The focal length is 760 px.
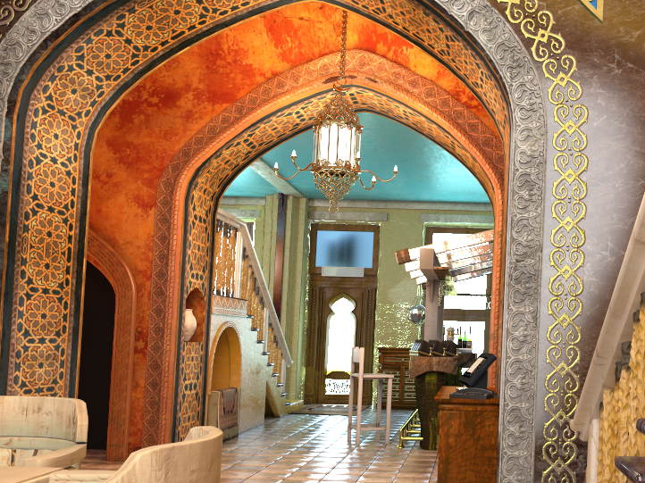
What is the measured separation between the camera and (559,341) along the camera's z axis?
5111 millimetres

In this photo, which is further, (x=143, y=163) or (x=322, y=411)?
(x=322, y=411)

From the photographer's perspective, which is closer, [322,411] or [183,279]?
[183,279]

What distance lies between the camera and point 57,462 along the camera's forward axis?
2.82m

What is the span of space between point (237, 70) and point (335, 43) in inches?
46.6

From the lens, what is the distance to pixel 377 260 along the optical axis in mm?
16655

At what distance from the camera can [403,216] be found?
1656 cm

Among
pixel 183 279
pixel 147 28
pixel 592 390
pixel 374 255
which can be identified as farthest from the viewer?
pixel 374 255

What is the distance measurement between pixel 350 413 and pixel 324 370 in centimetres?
594

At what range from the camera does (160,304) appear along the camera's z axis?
9.07 metres

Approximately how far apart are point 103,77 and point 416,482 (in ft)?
15.4

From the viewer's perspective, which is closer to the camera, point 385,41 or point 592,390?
point 592,390

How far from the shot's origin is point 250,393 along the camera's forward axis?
11.9 m

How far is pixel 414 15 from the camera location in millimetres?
6085

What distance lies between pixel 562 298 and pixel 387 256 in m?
11.4

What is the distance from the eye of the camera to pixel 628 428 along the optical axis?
10.6 feet

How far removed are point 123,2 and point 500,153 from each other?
423cm

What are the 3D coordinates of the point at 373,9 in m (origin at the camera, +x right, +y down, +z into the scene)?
(0.41, -1.92, 6.56)

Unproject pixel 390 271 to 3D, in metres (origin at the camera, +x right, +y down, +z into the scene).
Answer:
(1.48, 0.65, 16.45)

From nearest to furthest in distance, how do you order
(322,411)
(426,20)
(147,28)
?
(426,20), (147,28), (322,411)

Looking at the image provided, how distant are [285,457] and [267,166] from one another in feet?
20.0

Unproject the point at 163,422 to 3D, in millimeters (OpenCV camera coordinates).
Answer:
(-1713, 2031, 8811)

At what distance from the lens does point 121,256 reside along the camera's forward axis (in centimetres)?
926
